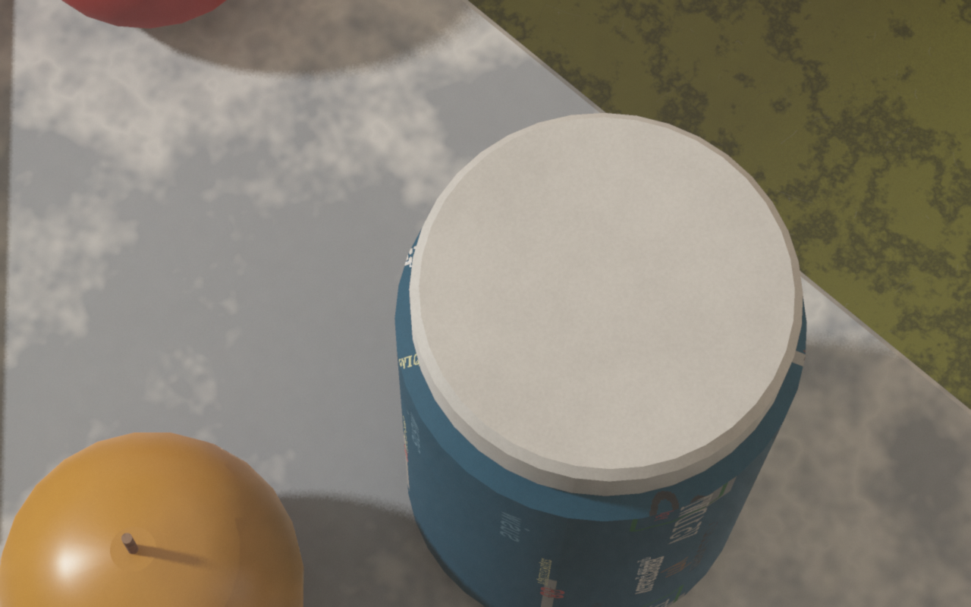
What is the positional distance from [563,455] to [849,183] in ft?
3.78

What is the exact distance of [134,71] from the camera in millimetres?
617

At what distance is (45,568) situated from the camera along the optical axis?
50.1 cm

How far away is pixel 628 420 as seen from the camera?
0.44 m

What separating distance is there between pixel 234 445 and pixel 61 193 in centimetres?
9.0

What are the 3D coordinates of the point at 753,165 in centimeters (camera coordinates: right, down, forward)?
(19.4, -10.0, 155.8)

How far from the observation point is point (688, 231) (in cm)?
45.1

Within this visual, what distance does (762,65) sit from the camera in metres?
1.59

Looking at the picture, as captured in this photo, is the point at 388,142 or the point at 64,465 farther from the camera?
the point at 388,142

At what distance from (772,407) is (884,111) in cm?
115.4

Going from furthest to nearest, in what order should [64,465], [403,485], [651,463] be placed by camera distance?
[403,485] → [64,465] → [651,463]

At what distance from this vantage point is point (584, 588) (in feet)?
1.66

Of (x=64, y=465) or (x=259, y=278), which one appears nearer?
(x=64, y=465)

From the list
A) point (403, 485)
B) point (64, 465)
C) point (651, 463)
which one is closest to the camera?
point (651, 463)

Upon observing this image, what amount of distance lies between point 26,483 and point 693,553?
18.4 centimetres

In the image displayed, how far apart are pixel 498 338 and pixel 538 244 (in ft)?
0.07

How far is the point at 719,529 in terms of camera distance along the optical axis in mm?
504

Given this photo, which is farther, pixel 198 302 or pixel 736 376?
pixel 198 302

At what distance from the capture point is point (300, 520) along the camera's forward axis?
1.873ft

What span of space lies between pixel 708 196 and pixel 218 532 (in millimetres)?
143

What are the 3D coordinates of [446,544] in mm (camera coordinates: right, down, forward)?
(-10, 59, 530)

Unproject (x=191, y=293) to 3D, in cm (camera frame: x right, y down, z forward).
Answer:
(-8.1, -0.3, 59.3)

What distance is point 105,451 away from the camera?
51.7 cm
